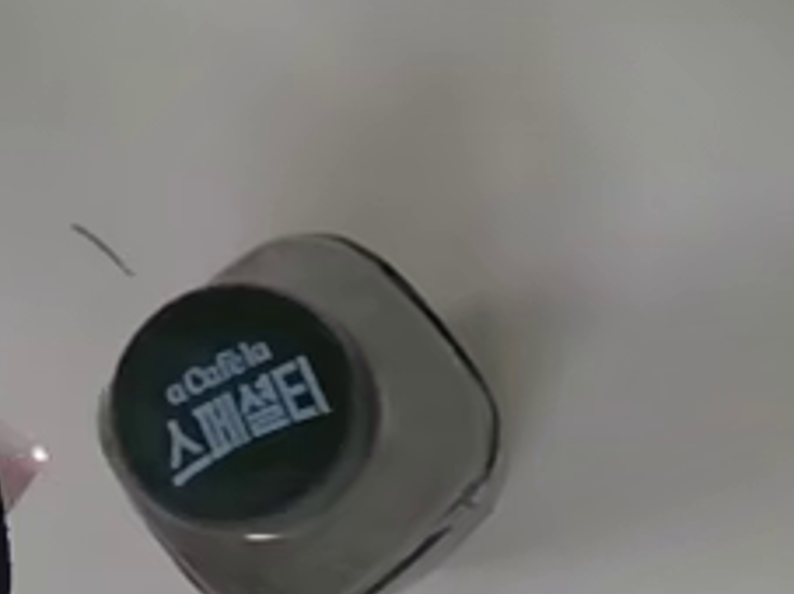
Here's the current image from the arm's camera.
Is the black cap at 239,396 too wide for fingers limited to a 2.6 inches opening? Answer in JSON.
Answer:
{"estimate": false}
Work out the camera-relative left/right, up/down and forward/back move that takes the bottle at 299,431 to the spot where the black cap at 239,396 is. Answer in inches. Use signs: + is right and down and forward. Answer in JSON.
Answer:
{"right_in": -0.4, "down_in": -0.2, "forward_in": 0.0}
